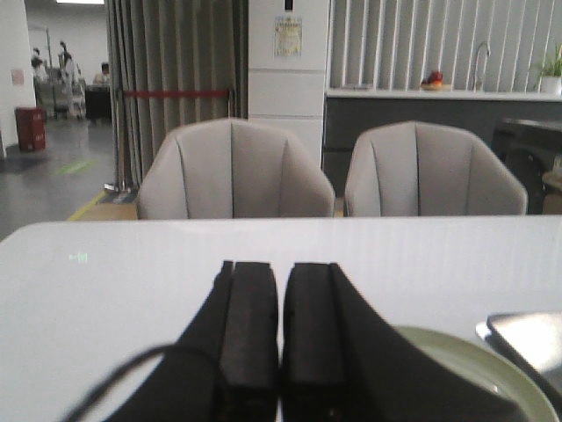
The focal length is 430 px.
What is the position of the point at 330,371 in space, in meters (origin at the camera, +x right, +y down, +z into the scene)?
(0.009, 0.032, 0.078)

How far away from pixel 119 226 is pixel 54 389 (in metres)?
0.452

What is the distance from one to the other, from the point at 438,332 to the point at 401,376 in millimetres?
424

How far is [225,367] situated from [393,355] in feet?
0.095

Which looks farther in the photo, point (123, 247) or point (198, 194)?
point (198, 194)

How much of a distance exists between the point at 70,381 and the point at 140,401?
0.415 meters

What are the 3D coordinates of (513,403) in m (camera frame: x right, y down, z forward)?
(0.034, 0.031, 0.063)

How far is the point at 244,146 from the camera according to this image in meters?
1.151

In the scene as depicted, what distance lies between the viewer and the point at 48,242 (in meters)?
0.739

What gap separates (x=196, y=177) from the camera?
1.101m

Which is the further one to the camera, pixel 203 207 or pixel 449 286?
pixel 203 207

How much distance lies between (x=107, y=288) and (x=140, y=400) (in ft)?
1.882

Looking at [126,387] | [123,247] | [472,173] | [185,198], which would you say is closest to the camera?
[126,387]

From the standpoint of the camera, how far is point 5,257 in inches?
26.69

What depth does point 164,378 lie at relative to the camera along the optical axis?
70 mm

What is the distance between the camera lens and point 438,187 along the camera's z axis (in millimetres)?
1203

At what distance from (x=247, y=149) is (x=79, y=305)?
676 mm

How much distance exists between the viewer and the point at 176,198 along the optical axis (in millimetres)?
1056

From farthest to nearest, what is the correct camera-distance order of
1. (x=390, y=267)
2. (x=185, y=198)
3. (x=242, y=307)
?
(x=185, y=198)
(x=390, y=267)
(x=242, y=307)

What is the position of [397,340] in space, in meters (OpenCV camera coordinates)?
(0.021, 0.027, 0.078)

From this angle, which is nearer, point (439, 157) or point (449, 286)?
point (449, 286)

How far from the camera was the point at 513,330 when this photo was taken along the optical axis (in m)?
0.440

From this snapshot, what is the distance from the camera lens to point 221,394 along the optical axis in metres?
0.072
